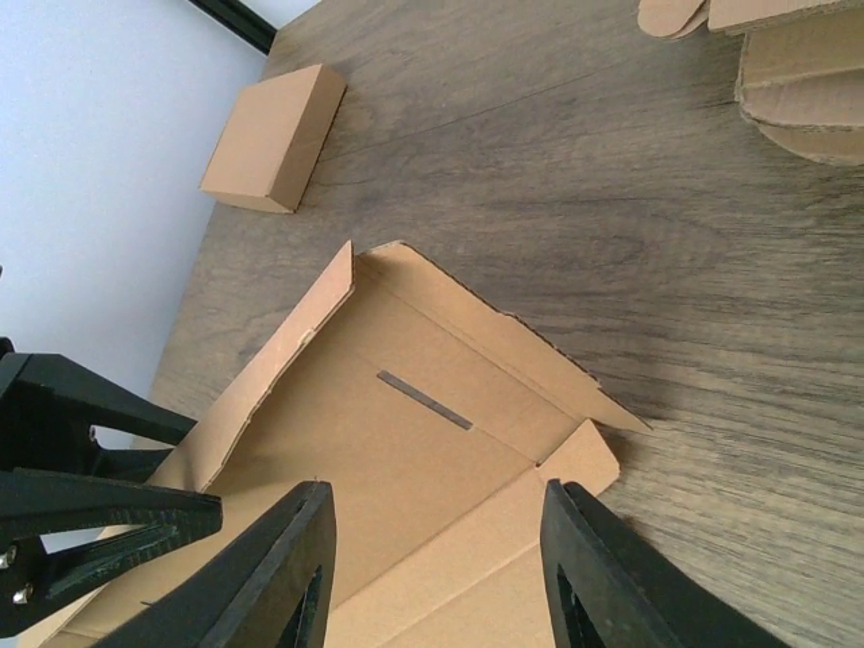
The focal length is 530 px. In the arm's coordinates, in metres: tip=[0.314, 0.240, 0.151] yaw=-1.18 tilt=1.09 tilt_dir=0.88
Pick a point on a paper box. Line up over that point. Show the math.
Paper box: pixel (799, 91)
Where the gripper would land: (701, 548)
Offset right in the image: about 0.074 m
Offset up in the image: about 0.147 m
Image right, in the arm's axes = (cos(yaw), sin(yaw)) = (cos(-1.18), sin(-1.18)) = (0.381, -0.925)
Image up, in the arm's axes = (-sin(yaw), cos(yaw)) = (0.925, 0.381)
Move = offset right * image right + offset up * image up = 0.074 * (0.381, -0.925) + 0.147 * (0.925, 0.381) = (0.164, -0.012) m
Target = tip + move = (0.314, 0.240) + (0.164, -0.012) = (0.478, 0.228) m
Length of the move = sqrt(0.164^2 + (-0.012)^2) = 0.164 m
Lined up before moving (within 0.02 m)? 0.164 >= 0.02, so no
